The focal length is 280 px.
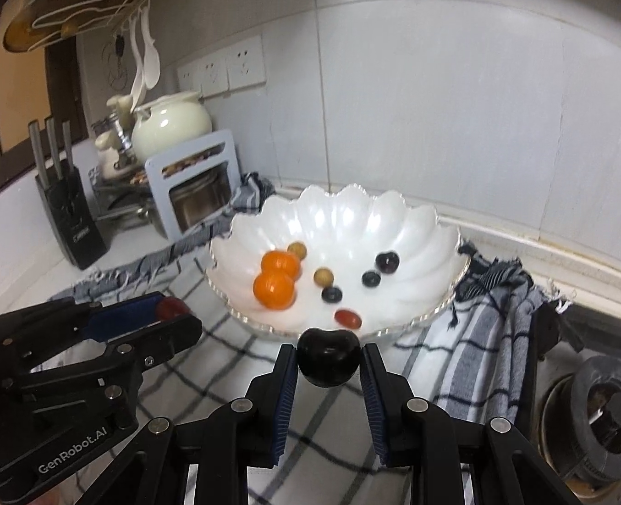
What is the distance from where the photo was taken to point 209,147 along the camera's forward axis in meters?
0.443

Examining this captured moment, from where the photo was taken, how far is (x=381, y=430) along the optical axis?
68 millimetres

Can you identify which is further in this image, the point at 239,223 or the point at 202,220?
the point at 202,220

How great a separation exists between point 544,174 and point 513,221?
84 millimetres

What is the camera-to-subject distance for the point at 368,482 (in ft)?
0.484

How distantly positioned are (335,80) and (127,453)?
0.437m

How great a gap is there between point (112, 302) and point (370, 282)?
37.3 cm

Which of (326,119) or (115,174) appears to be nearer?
(326,119)

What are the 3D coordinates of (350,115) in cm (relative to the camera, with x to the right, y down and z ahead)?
(5.5, -20.0, 37.4)

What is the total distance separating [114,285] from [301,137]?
38.9cm

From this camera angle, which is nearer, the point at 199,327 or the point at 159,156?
the point at 199,327

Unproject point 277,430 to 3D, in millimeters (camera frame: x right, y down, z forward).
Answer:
(-10, 51, 70)

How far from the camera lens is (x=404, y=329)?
0.190 meters

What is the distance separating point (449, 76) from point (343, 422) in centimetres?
39.1

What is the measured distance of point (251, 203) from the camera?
1.584ft

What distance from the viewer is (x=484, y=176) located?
31.1 centimetres

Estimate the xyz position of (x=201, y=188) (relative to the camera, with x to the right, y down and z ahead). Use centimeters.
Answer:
(-19.4, -11.6, 46.8)

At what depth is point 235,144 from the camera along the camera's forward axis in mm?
521

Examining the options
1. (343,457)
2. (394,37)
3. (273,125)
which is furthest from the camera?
(273,125)

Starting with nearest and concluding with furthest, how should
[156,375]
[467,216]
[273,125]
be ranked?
1. [156,375]
2. [467,216]
3. [273,125]

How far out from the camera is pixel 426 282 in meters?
0.292

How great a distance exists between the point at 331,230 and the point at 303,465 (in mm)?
304

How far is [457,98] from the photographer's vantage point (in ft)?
0.915
